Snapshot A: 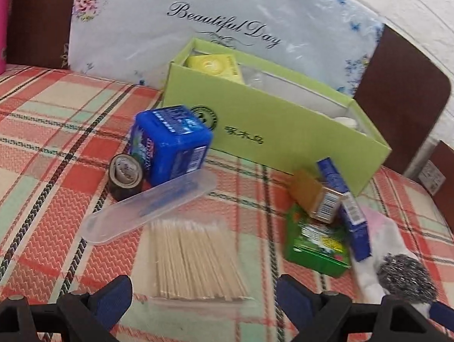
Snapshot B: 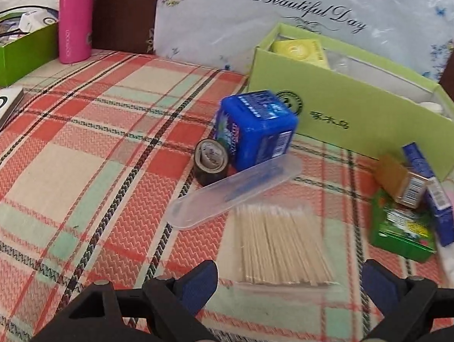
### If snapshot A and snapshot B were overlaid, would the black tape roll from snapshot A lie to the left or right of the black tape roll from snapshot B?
left

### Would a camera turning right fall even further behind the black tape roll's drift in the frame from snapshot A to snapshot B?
no

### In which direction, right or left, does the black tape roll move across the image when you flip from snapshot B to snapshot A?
left

